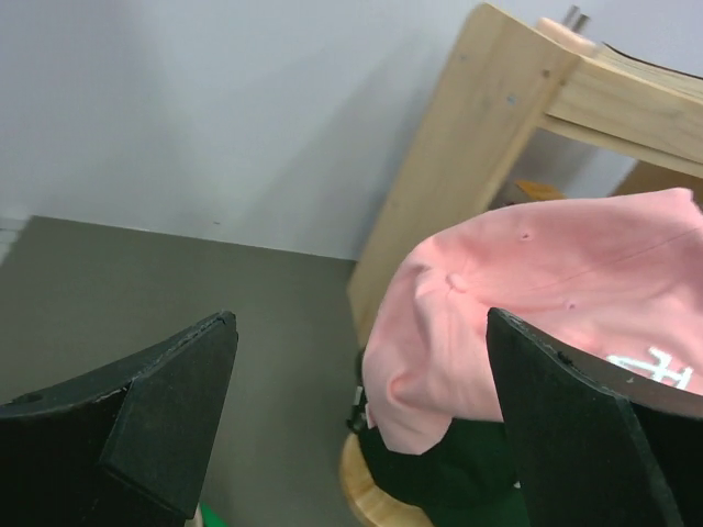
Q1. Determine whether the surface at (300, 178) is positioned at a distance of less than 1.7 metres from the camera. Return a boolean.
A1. true

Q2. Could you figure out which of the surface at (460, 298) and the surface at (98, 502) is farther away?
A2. the surface at (460, 298)

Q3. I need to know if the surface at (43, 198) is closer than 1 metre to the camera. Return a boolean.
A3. true

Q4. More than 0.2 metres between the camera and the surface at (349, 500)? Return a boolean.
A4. true

